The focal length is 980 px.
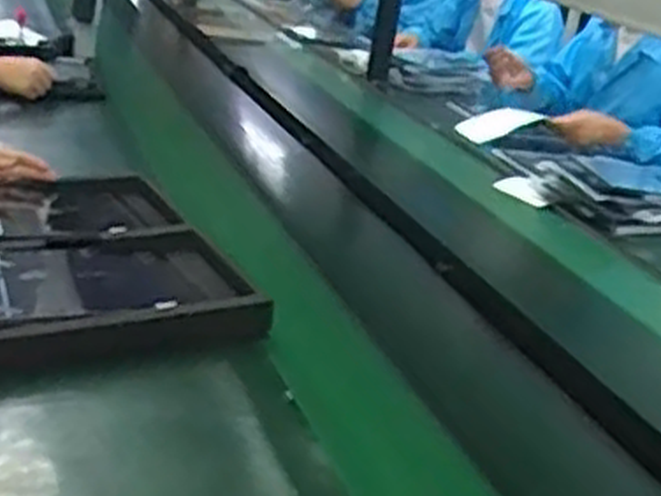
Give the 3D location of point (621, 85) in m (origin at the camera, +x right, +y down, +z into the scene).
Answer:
(0.613, -0.343, 2.056)

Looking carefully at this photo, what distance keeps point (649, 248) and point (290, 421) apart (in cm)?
87.8

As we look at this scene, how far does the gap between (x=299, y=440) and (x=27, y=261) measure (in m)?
0.385

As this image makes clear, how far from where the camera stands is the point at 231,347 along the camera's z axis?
0.944 meters

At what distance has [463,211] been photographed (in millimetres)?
2439

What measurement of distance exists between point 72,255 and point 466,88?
4.874 feet

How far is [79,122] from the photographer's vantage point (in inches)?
65.92

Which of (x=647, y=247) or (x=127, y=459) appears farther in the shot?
(x=647, y=247)

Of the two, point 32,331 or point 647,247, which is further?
point 647,247

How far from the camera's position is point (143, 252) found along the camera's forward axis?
1094 mm

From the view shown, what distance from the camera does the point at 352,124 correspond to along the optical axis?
2.510m

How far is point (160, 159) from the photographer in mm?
1636

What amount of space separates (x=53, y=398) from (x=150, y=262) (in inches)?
9.82

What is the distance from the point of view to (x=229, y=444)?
79.3 cm

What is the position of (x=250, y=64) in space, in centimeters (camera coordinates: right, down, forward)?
(-21.2, -48.7, 258.9)

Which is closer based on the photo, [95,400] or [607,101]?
[95,400]

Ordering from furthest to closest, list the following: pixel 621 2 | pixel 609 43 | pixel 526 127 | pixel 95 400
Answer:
pixel 609 43 → pixel 526 127 → pixel 95 400 → pixel 621 2

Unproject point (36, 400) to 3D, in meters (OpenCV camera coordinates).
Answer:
(-0.259, 0.134, 0.859)

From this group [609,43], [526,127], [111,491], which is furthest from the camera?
[609,43]

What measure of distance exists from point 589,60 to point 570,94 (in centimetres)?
8.9

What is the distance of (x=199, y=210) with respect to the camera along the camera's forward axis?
4.772ft

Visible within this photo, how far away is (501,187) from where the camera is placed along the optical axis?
1.656 meters

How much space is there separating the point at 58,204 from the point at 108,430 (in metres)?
0.507
